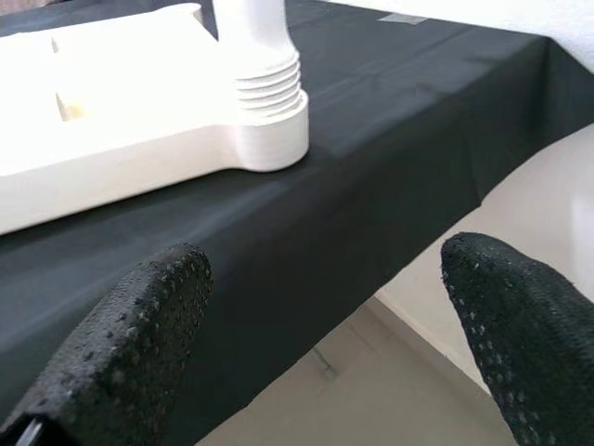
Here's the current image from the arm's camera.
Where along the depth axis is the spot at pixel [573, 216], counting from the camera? 472 mm
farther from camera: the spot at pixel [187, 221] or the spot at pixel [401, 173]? The spot at pixel [401, 173]
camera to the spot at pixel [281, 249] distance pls 234 mm
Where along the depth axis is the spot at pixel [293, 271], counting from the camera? 243 mm
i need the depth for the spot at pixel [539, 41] 402 mm
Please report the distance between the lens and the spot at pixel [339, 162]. 256 mm
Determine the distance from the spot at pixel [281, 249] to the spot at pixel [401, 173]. 118 mm
